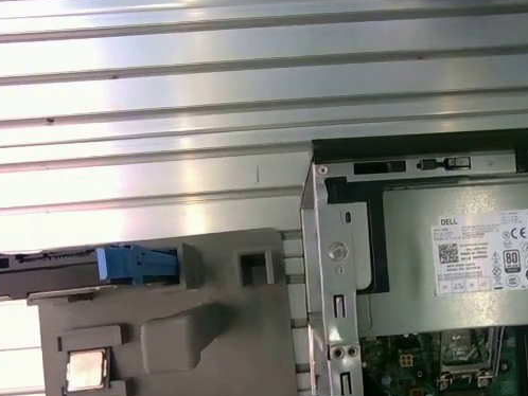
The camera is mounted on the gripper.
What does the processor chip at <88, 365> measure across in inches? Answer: 1.3 inches
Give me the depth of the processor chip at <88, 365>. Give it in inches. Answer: 14.0 inches
